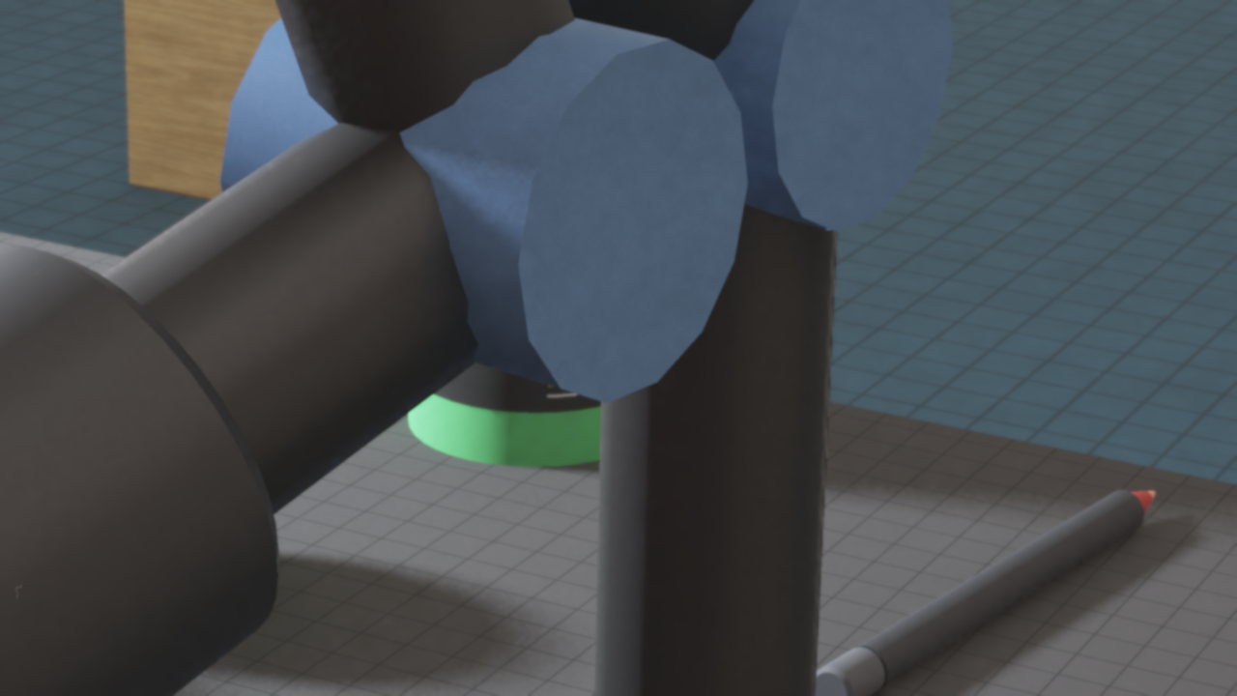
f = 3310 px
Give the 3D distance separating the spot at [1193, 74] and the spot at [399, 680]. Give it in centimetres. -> About 340 centimetres apart.
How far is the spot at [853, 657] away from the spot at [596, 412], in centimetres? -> Best guess: 15 centimetres.
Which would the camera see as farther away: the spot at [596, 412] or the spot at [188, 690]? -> The spot at [596, 412] is more distant.
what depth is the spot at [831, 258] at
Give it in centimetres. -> It's 57 centimetres away.
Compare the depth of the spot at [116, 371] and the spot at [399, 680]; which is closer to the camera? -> That would be the spot at [116, 371].
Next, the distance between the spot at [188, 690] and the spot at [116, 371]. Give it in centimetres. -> The distance is about 32 centimetres.
